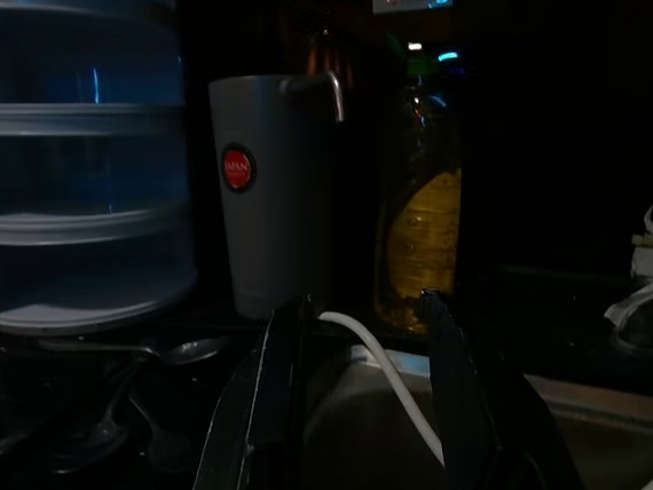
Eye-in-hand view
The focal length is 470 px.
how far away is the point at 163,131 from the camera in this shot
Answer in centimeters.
46 centimeters

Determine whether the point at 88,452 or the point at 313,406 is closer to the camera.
The point at 88,452

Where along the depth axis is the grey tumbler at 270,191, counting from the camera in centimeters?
42 centimeters

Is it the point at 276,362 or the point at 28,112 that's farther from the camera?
The point at 28,112

